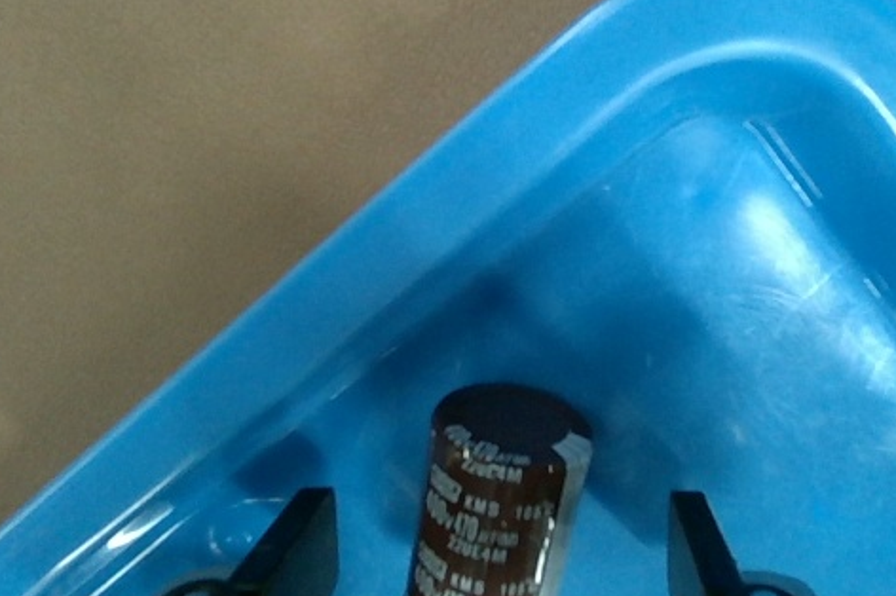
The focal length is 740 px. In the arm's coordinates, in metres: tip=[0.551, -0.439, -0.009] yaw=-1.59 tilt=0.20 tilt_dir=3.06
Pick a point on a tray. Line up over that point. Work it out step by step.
Tray: pixel (745, 224)
Where the gripper would land: (500, 544)
Gap right in the picture ≈ 0.049 m
Gap up in the picture ≈ 0.073 m
Picture right, in the arm's axes = (cos(yaw), sin(yaw)) = (cos(-1.59), sin(-1.59)) = (-0.019, -1.000)
Picture up, in the arm's axes = (-sin(yaw), cos(yaw)) = (1.000, -0.019)
Move = gap right · picture right + gap up · picture up = 0.049 · (-0.019, -1.000) + 0.073 · (1.000, -0.019) = (0.072, -0.050) m
New position = tip + move = (0.551, -0.439) + (0.072, -0.050) = (0.623, -0.489) m
Length of the move = √(0.072² + (-0.050)²) = 0.088 m
Lined up before the move (within 0.02 m)? 0.088 ≥ 0.02, so no
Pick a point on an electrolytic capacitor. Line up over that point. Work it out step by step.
Electrolytic capacitor: pixel (509, 458)
Where the gripper would land: (500, 544)
Gap right in the picture ≈ 0.005 m
Gap up in the picture ≈ 0.040 m
Picture right, in the arm's axes = (cos(yaw), sin(yaw)) = (cos(-1.59), sin(-1.59)) = (-0.019, -1.000)
Picture up, in the arm's axes = (-sin(yaw), cos(yaw)) = (1.000, -0.019)
Move = gap right · picture right + gap up · picture up = 0.005 · (-0.019, -1.000) + 0.040 · (1.000, -0.019) = (0.040, -0.006) m
New position = tip + move = (0.551, -0.439) + (0.040, -0.006) = (0.591, -0.445) m
Length of the move = √(0.040² + (-0.006)²) = 0.040 m
Lined up before the move (within 0.02 m)? 0.040 ≥ 0.02, so no
